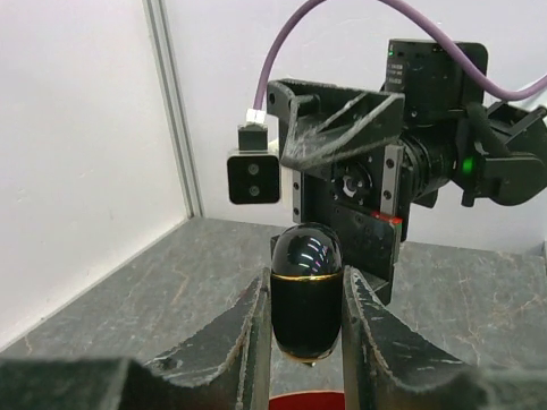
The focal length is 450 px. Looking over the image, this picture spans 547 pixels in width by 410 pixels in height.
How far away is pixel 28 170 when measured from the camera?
2.302 feet

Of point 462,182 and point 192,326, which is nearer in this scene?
point 462,182

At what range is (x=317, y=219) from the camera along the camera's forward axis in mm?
333

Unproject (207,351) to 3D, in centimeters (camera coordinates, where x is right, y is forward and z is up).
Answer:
(-1.2, 8.3, -2.7)

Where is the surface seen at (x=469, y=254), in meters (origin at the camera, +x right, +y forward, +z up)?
(0.335, 0.729, -0.084)

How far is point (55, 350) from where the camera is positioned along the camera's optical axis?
2.069 feet

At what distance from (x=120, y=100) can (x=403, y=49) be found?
25.97 inches

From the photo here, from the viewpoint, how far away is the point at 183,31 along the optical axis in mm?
889

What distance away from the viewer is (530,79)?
650 mm

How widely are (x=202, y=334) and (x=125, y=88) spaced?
837 mm

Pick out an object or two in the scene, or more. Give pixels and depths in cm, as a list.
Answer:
- charging case (306, 306): 13.1 cm

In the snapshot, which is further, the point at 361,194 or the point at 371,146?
the point at 361,194

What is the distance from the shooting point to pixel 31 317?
70.9cm

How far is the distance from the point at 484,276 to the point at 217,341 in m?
0.674

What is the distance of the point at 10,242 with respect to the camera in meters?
0.684

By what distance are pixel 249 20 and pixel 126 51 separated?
23.1 cm

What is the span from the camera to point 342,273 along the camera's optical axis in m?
0.140

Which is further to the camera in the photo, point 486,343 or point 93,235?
point 93,235
